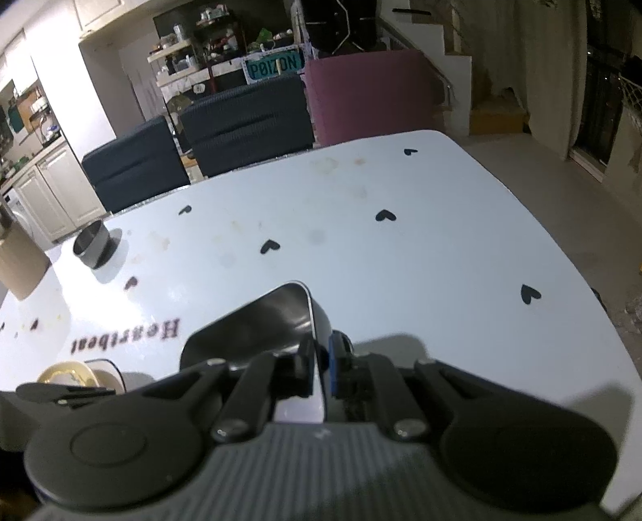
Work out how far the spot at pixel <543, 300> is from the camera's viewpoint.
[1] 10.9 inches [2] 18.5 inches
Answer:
1
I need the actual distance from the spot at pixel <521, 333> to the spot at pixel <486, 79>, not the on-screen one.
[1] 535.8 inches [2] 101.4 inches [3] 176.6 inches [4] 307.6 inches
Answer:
2
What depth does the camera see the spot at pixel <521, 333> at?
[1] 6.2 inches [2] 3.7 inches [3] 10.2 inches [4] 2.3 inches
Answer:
3
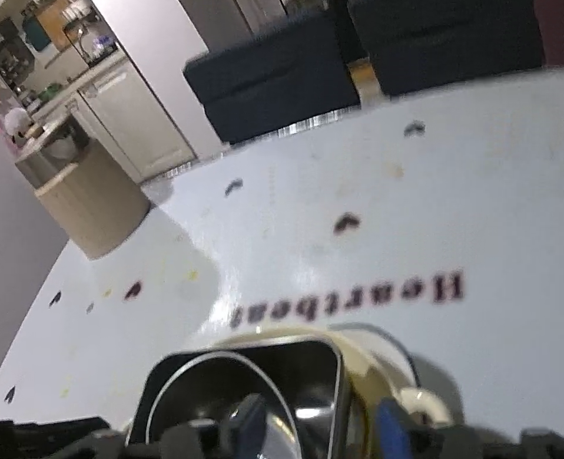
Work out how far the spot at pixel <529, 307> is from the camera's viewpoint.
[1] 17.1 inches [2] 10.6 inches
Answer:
2
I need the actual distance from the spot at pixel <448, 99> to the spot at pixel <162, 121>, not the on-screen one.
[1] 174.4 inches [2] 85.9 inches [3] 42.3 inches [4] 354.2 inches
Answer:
2
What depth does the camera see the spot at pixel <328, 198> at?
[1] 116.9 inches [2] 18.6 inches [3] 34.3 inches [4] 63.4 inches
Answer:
2
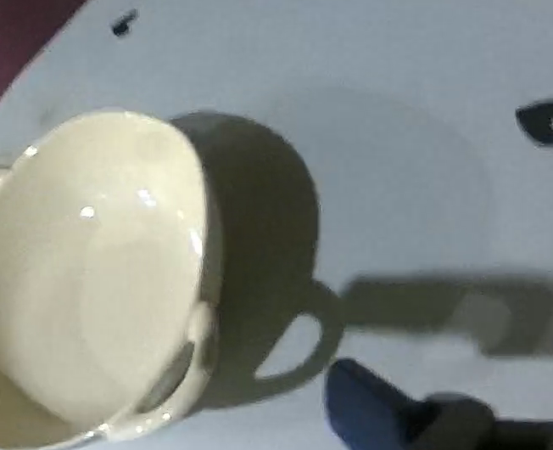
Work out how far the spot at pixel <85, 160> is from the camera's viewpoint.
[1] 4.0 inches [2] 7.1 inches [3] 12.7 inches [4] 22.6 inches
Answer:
3
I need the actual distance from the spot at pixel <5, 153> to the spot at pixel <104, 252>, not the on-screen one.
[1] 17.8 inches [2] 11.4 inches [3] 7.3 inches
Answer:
3
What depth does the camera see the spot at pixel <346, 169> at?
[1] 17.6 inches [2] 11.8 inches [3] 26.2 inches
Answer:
2
